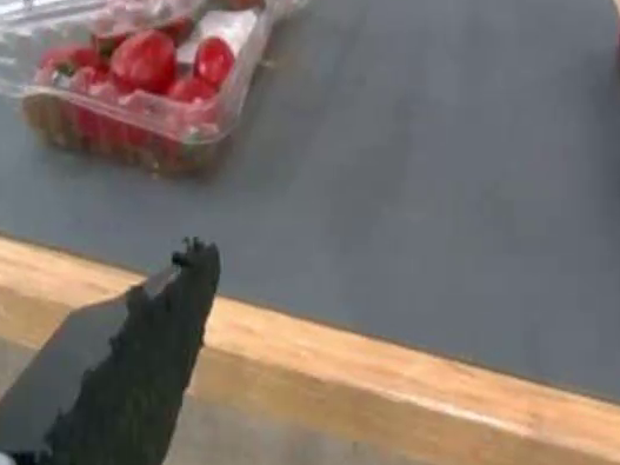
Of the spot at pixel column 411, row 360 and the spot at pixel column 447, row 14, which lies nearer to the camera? the spot at pixel column 411, row 360
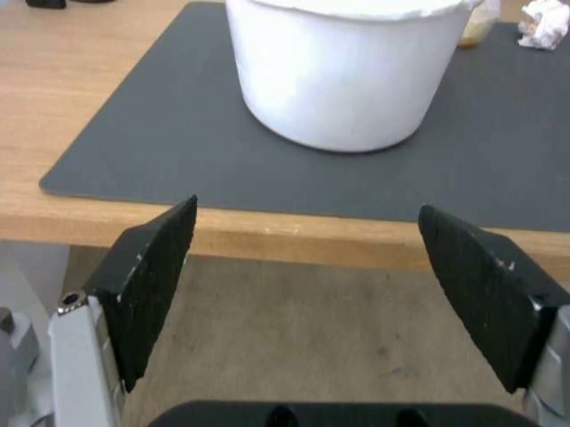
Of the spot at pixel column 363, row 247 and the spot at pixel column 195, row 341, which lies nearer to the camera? the spot at pixel column 363, row 247
